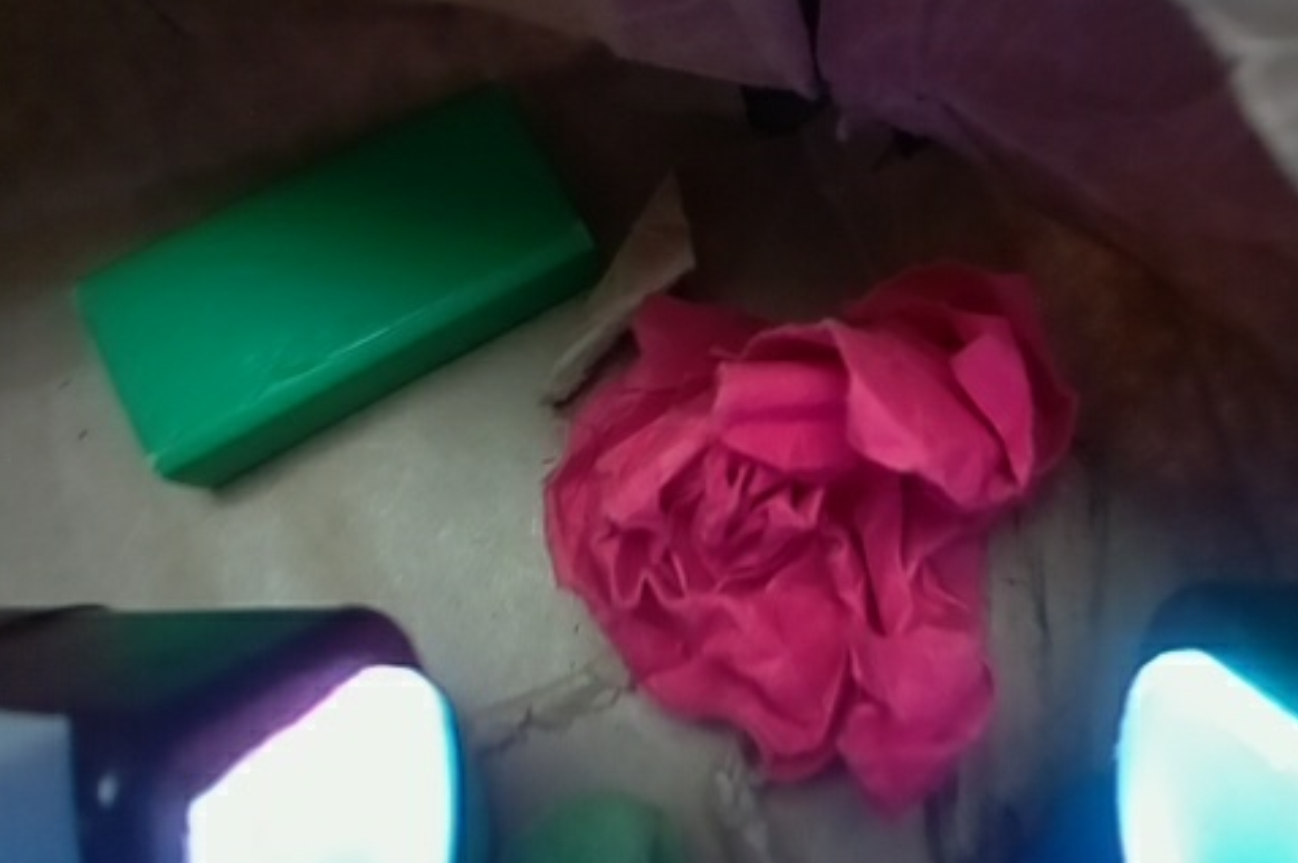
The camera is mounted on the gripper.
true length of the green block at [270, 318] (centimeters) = 6.2
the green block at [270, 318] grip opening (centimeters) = 3.2
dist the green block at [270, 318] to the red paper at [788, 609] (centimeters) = 7.6
